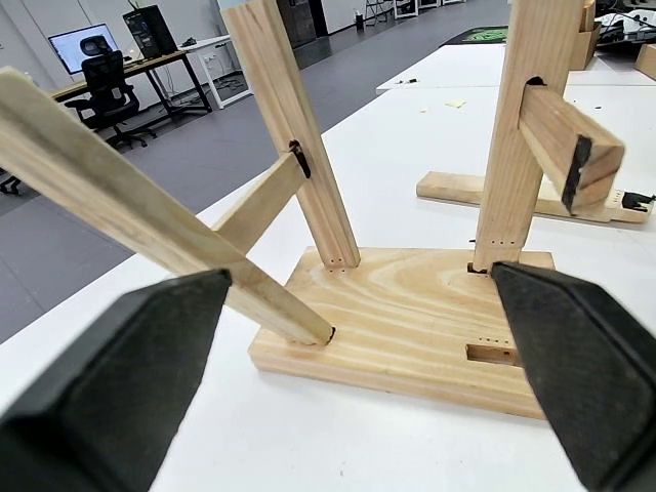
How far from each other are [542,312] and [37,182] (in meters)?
0.161

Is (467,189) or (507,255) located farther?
(467,189)

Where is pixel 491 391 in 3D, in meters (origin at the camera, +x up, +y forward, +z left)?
(-0.076, 0.184, -0.086)

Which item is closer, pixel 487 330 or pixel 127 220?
pixel 127 220

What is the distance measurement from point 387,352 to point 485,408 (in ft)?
0.224

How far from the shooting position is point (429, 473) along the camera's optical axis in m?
0.181

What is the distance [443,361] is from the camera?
20.2 cm

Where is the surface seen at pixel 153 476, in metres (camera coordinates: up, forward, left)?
(-0.043, 0.062, 0.038)

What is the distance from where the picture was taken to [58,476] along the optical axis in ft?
0.142

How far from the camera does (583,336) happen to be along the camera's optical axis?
0.203 feet

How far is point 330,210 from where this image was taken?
0.249 m

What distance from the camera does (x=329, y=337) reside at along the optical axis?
0.232m

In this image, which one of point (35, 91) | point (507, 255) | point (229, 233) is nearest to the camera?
point (35, 91)

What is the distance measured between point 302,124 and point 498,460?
9.33 inches

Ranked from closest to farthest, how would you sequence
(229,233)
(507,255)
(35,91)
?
(35,91), (229,233), (507,255)

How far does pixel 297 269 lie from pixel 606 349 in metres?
0.264

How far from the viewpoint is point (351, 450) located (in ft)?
0.651

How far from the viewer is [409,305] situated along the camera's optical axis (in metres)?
0.244

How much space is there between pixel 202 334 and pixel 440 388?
16.4 centimetres

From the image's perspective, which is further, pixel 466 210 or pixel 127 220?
pixel 466 210

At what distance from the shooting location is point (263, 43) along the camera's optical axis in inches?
6.95

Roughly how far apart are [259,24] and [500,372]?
244mm

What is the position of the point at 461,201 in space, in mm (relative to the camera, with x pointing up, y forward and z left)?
(72, 367, -138)
